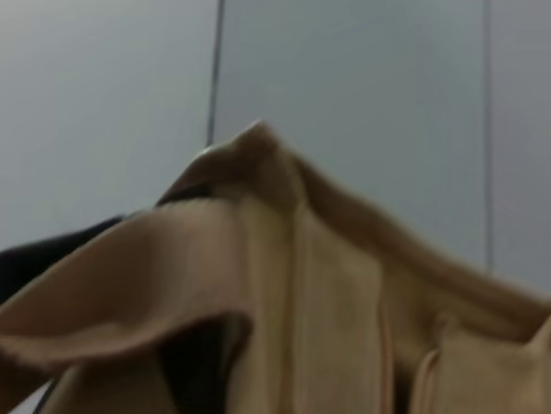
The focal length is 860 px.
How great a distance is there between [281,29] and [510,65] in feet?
0.982

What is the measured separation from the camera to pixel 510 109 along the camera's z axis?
68.4cm

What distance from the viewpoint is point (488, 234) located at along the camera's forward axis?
675 mm

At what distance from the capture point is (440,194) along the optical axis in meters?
0.717

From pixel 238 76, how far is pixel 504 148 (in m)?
0.366

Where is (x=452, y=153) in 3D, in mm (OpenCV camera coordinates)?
(146, -44, 717)

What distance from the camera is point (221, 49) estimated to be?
3.258 ft

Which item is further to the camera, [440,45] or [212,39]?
[212,39]

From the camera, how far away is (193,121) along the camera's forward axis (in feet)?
3.232

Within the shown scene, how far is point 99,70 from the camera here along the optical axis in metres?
0.932

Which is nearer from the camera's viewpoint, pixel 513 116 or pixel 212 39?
pixel 513 116

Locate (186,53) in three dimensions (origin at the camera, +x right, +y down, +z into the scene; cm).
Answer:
(-10.2, -17.6, 98.9)

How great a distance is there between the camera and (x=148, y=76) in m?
0.961

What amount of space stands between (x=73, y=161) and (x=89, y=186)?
0.032m

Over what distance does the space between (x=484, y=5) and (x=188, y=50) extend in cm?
38.2

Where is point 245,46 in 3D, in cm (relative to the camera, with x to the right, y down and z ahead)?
(-3.3, -17.9, 96.0)

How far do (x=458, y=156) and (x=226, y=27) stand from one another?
38.5cm

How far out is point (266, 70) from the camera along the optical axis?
923mm

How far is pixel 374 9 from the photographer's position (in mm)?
821

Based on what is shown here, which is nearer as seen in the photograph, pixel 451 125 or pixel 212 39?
pixel 451 125

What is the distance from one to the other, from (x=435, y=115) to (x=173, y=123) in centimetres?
34.2
